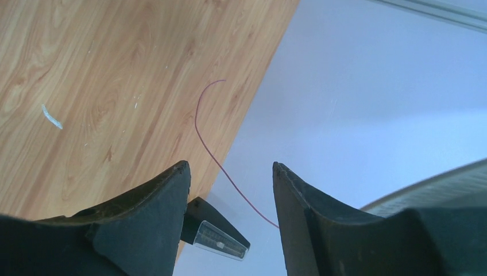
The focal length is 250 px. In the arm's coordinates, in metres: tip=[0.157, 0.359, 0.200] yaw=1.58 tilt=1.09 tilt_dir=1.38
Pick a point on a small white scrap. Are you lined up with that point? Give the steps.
Small white scrap: pixel (51, 119)
Where the gripper would land, going straight down: (25, 65)
Gap right in the picture: about -0.018 m, after correcting for the viewing angle (in raw pixels, the point is right of the landing spot)
Gap up in the picture: about -0.053 m
Picture right, in the arm's axes = (cos(yaw), sin(yaw)) = (cos(1.58), sin(1.58)) = (-0.009, 1.000)
Picture up, in the arm's axes = (-sin(yaw), cos(yaw)) = (-1.000, -0.009)
Move = gap right * picture right + gap up * picture up = -0.018 * (-0.009, 1.000) + (-0.053) * (-1.000, -0.009) = (0.053, -0.018) m
New position = tip + move = (0.157, 0.359) + (0.053, -0.018) = (0.210, 0.341) m
Distance to move = sqrt(0.053^2 + (-0.018)^2) = 0.056 m
Lined up (within 0.02 m)? 0.056 >= 0.02, so no
